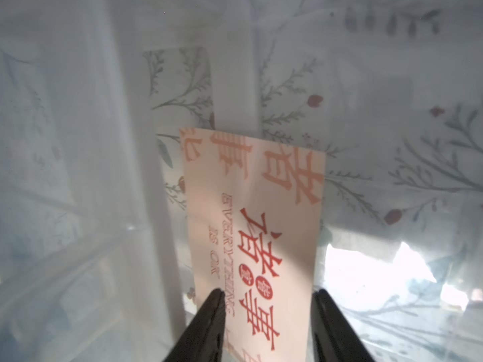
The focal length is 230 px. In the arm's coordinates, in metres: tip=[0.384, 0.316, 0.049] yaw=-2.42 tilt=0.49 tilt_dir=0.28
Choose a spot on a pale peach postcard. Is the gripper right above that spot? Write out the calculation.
Pale peach postcard: at (232, 254)
Going straight down, the gripper lands at: (279, 289)
Error right in the image: about -0.029 m
Error up in the image: about 0.005 m
Image right, in the arm's axes = (cos(yaw), sin(yaw)) = (cos(-2.42), sin(-2.42)) = (-0.751, -0.661)
Image up, in the arm's axes = (-sin(yaw), cos(yaw)) = (0.661, -0.751)
Move = error right * image right + error up * image up = -0.029 * (-0.751, -0.661) + 0.005 * (0.661, -0.751) = (0.025, 0.015) m
Goal = tip + move = (0.384, 0.316) + (0.025, 0.015) = (0.409, 0.331) m
Length of the move = sqrt(0.025^2 + 0.015^2) = 0.029 m
Lined up (within 0.02 m)? 0.029 >= 0.02, so no
